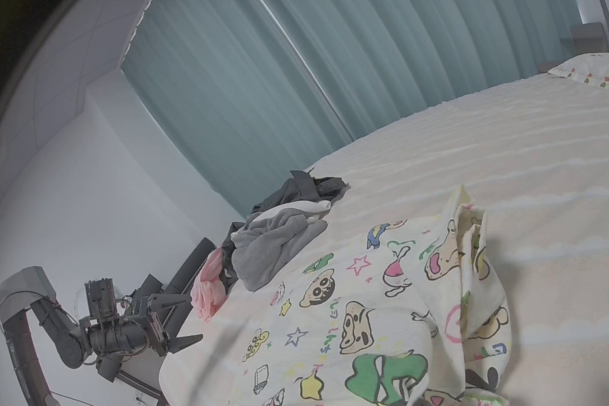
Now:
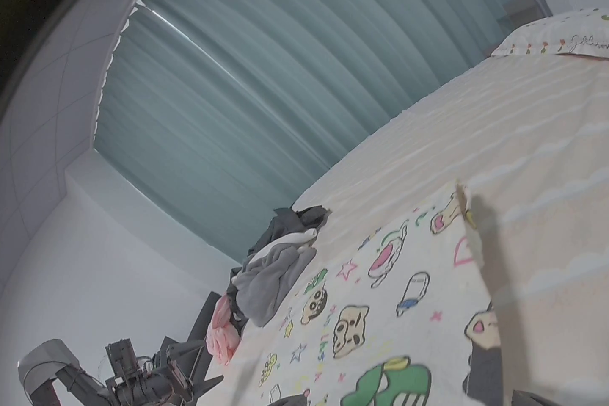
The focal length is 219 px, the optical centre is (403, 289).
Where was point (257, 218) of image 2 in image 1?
[268, 174]
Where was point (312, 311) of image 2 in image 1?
[316, 297]
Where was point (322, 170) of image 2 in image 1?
[345, 141]
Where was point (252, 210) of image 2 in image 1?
[264, 164]
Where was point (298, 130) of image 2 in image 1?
[331, 95]
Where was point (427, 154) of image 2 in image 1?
[467, 155]
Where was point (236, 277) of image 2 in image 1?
[236, 233]
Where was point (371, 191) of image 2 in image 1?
[399, 178]
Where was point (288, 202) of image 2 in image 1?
[305, 166]
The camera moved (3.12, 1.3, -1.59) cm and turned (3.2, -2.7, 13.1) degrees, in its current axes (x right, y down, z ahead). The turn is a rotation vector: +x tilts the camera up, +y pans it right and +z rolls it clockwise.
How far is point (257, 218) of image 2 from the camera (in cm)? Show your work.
In image 1: (268, 174)
Lens distortion: too large to triangulate
Estimated depth ≈ 173.4 cm
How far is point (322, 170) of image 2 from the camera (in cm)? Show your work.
In image 1: (345, 141)
Lens distortion: too large to triangulate
Estimated depth ≈ 145.0 cm
